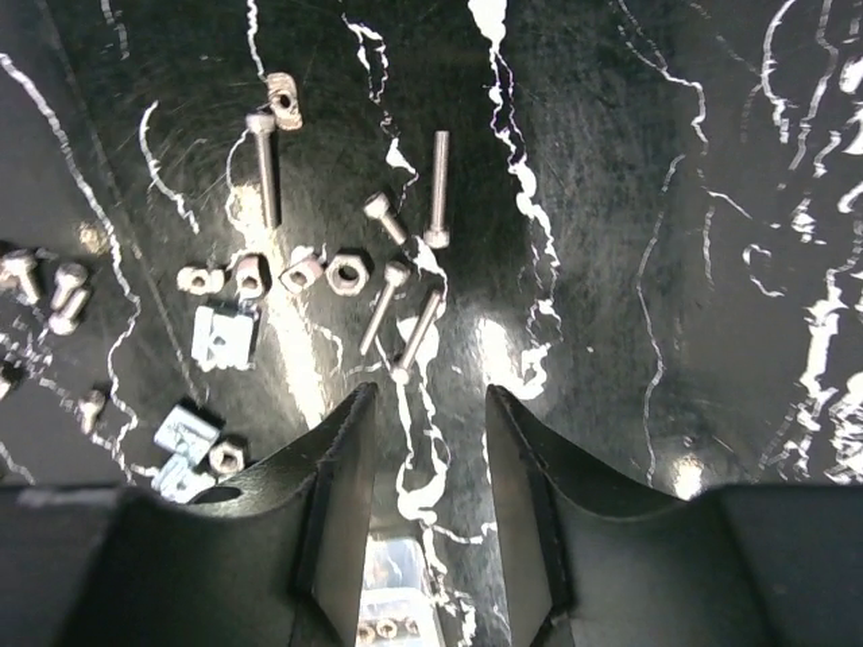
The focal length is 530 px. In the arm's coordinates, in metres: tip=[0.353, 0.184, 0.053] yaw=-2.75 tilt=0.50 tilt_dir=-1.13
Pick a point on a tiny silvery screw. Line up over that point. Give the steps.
Tiny silvery screw: pixel (399, 374)
Spot straight below the gripper: (435, 338)
Error right in the picture ≈ -0.012 m
Error up in the picture ≈ -0.010 m
Picture right, in the arm's axes = (cos(yaw), sin(yaw)) = (cos(-2.75), sin(-2.75)) = (-0.924, -0.382)
Picture up, in the arm's axes = (-sin(yaw), cos(yaw)) = (0.382, -0.924)
Move = error right × picture right + error up × picture up = -0.012 × (-0.924, -0.382) + (-0.010) × (0.382, -0.924) = (0.007, 0.014) m
Target = tip + move = (0.353, 0.184) + (0.007, 0.014) = (0.360, 0.198) m
Distance to move = √(0.007² + 0.014²) = 0.016 m
Lined up before moving (within 0.02 m)? 0.016 < 0.02, so yes
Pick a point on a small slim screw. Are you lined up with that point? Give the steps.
Small slim screw: pixel (262, 124)
Spot straight below the gripper: (435, 338)
Error right in the picture ≈ -0.050 m
Error up in the picture ≈ 0.073 m
Picture right, in the arm's axes = (cos(yaw), sin(yaw)) = (cos(-2.75), sin(-2.75)) = (-0.924, -0.382)
Picture up, in the arm's axes = (-sin(yaw), cos(yaw)) = (0.382, -0.924)
Move = error right × picture right + error up × picture up = -0.050 × (-0.924, -0.382) + 0.073 × (0.382, -0.924) = (0.074, -0.048) m
Target = tip + move = (0.353, 0.184) + (0.074, -0.048) = (0.427, 0.136) m
Distance to move = √(0.074² + (-0.048)²) = 0.088 m
Lined up (within 0.02 m)? 0.088 ≥ 0.02, so no
